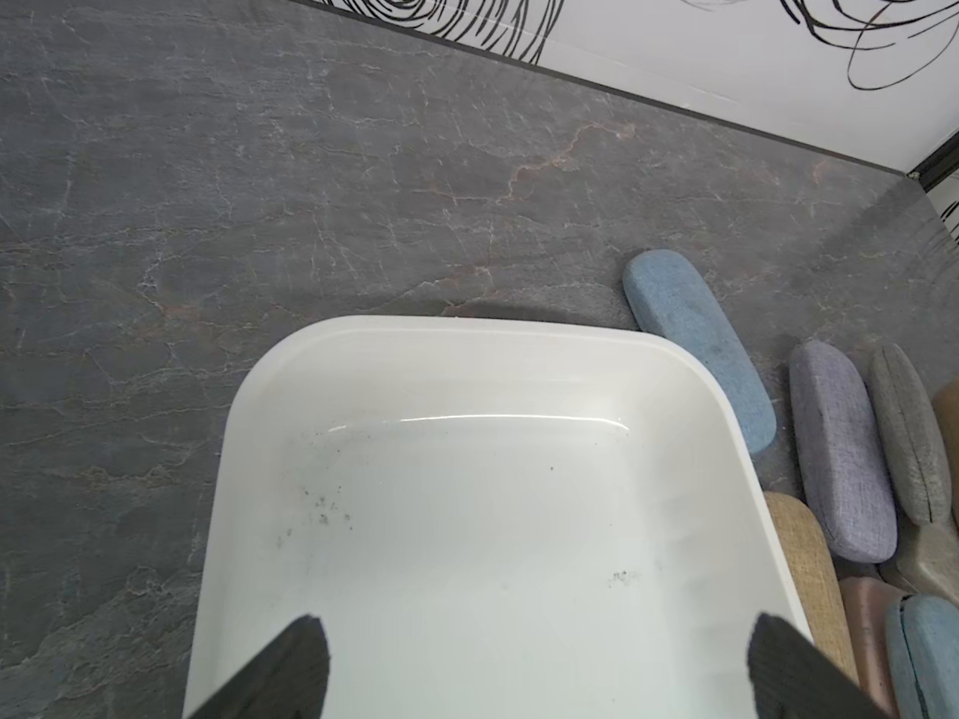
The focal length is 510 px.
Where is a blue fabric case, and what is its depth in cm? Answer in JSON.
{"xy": [669, 296], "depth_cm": 37.1}
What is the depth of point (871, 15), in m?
0.557
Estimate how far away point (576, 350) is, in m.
0.281
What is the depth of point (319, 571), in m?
0.237
